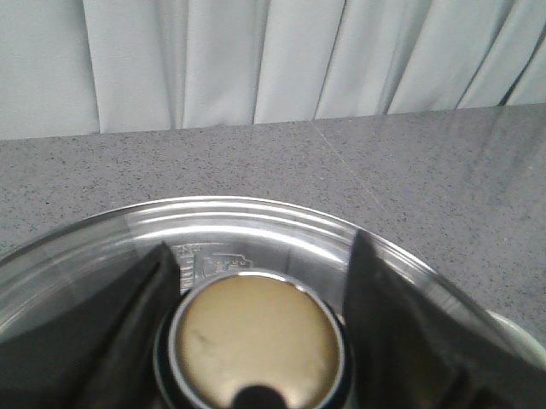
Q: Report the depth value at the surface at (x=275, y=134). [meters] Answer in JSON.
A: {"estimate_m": 0.548}
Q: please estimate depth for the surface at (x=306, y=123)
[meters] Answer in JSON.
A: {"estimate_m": 0.582}
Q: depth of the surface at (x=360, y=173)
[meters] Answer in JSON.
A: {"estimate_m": 0.508}
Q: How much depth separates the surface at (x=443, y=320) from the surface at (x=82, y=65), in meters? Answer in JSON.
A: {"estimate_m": 0.340}
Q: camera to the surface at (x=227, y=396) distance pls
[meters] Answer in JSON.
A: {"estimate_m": 0.082}
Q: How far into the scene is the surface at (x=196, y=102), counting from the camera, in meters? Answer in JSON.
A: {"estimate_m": 0.505}
